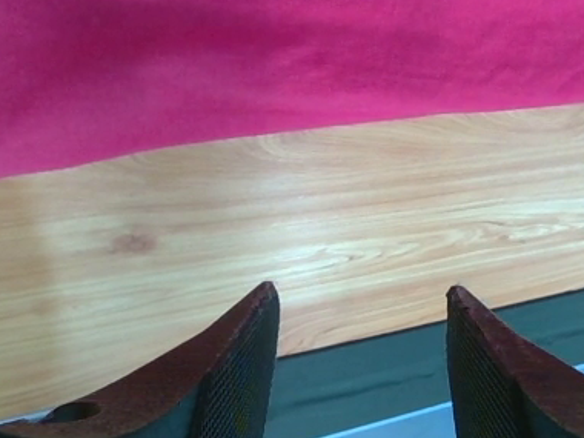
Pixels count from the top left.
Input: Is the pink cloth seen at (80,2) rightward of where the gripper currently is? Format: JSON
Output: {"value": false}
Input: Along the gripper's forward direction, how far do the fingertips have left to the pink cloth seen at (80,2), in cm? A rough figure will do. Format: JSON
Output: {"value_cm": 6}
